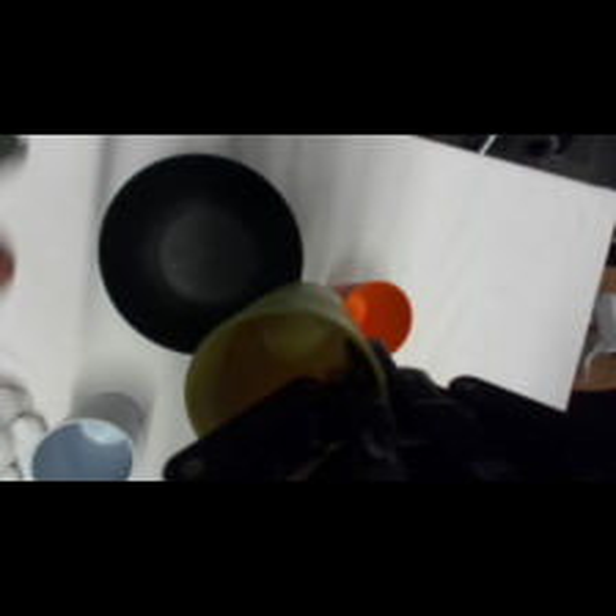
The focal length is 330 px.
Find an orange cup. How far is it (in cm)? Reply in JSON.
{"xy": [380, 312], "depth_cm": 38.3}
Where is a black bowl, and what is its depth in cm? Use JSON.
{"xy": [202, 251], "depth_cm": 35.0}
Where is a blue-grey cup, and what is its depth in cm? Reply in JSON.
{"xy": [83, 446], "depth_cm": 33.5}
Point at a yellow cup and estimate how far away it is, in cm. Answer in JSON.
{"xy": [279, 369], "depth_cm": 19.9}
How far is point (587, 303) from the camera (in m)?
0.519
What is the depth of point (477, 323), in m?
0.462
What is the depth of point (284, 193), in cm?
36.8
